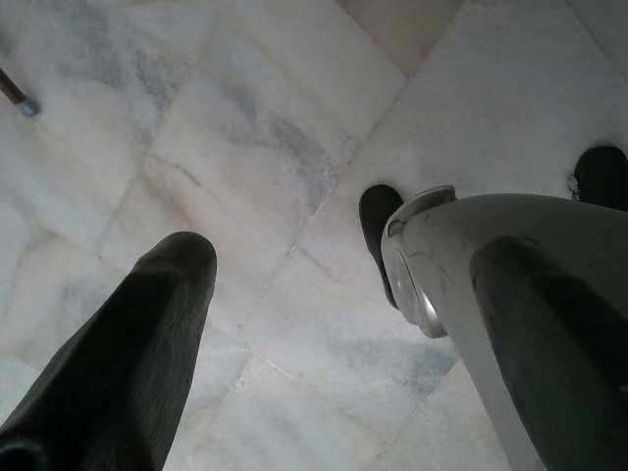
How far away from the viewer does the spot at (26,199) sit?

I'd estimate 61.9 cm.

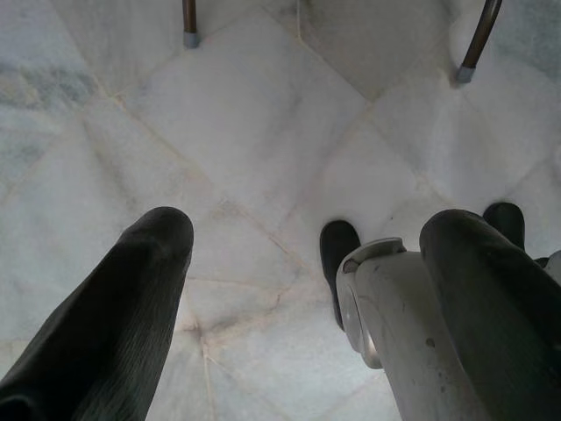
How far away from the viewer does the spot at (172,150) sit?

I'd estimate 58.8 cm.

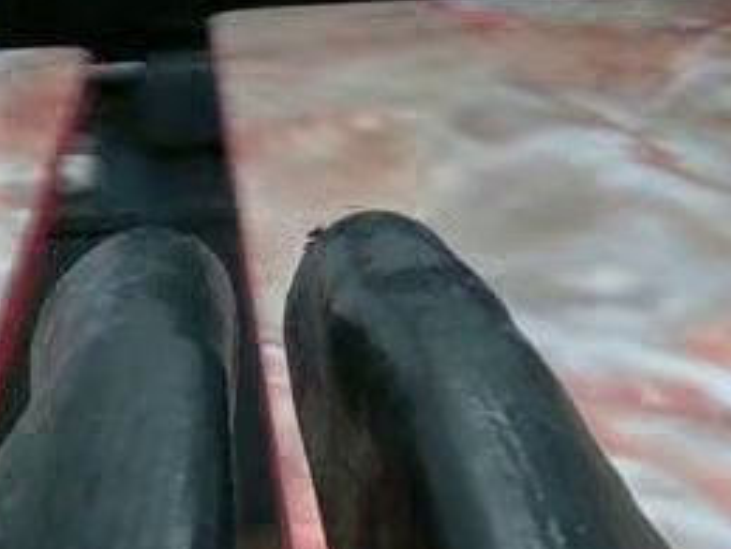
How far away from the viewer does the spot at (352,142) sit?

I'd estimate 56.1 cm.

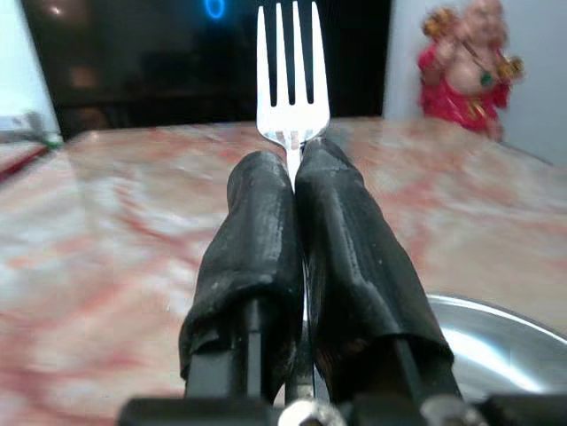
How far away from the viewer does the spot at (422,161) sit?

I'd estimate 58.8 cm.

